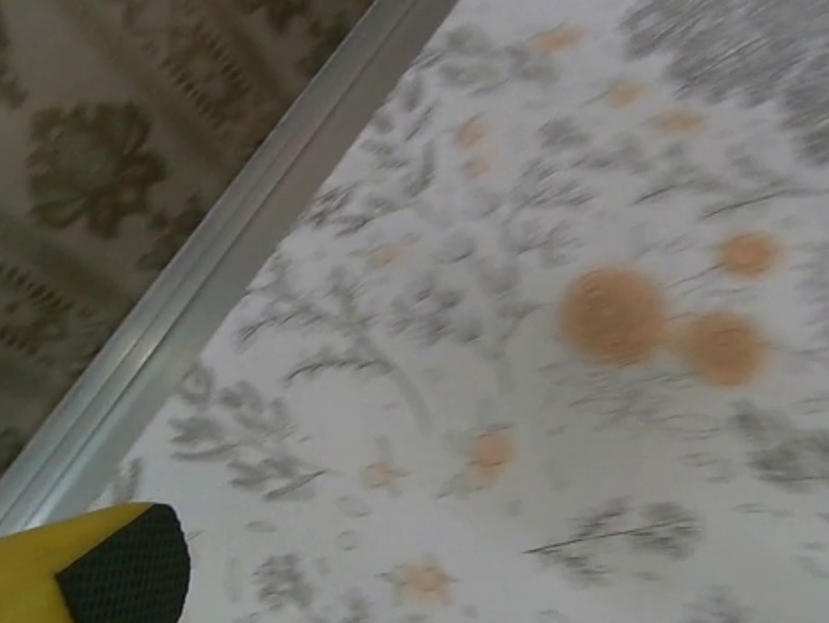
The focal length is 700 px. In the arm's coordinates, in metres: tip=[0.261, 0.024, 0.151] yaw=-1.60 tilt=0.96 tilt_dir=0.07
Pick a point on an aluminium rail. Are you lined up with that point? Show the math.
Aluminium rail: pixel (290, 189)
Spot straight below the gripper: (584, 600)
Error right in the image ≈ -0.130 m
Error up in the image ≈ 0.182 m
Image right, in the arm's axes = (cos(yaw), sin(yaw)) = (cos(-1.60), sin(-1.60)) = (-0.029, -1.000)
Image up, in the arm's axes = (-sin(yaw), cos(yaw)) = (1.000, -0.029)
Move = error right · image right + error up · image up = -0.130 · (-0.029, -1.000) + 0.182 · (1.000, -0.029) = (0.186, 0.125) m
Goal = tip + move = (0.261, 0.024) + (0.186, 0.125) = (0.447, 0.149) m
Distance to move = √(0.186² + 0.125²) = 0.224 m
Lined up (within 0.02 m)? 0.224 ≥ 0.02, so no
